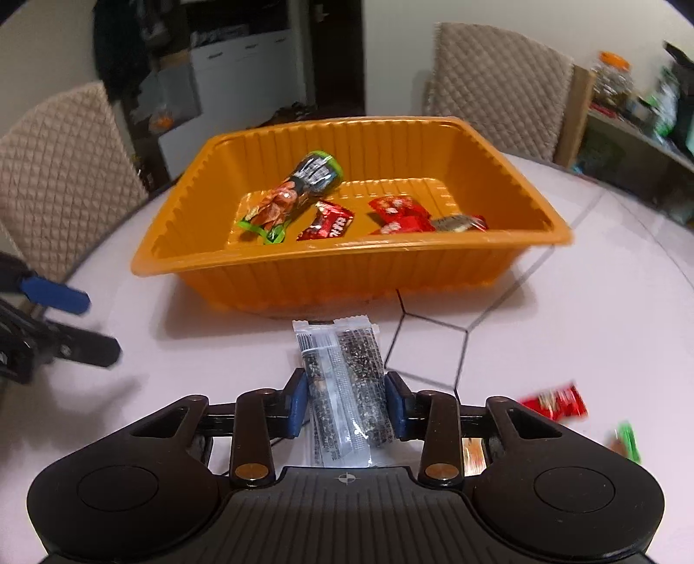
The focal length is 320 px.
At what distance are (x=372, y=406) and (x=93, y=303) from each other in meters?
0.270

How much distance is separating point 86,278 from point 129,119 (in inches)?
83.54

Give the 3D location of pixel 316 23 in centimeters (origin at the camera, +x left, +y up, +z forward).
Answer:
(27.6, 248.0, 211.1)

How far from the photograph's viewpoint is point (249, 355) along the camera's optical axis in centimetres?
19.7

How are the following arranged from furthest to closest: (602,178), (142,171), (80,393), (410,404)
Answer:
(142,171) → (602,178) → (80,393) → (410,404)

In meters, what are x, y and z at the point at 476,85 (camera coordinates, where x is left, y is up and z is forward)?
(-0.391, 0.650, 0.772)

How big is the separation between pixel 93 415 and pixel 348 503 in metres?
0.215

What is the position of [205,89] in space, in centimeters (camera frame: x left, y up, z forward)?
(95.7, 141.6, 169.7)

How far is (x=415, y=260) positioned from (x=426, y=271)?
0.020m

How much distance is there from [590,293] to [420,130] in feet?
0.754

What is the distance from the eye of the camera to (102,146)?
607mm

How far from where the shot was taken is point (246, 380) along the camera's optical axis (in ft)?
0.607

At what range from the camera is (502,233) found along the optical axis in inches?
6.47

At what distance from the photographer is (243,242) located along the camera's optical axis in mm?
270

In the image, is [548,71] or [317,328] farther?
[548,71]

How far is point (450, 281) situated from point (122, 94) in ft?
7.426

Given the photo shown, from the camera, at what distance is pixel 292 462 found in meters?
0.149

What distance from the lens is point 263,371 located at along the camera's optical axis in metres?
0.189

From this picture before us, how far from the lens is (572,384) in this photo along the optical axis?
0.511 feet

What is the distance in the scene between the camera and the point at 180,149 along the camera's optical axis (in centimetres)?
176.0

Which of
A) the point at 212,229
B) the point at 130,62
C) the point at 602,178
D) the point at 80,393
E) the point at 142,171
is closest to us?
the point at 80,393

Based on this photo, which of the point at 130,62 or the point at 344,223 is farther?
the point at 130,62

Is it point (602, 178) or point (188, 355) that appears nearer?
point (188, 355)
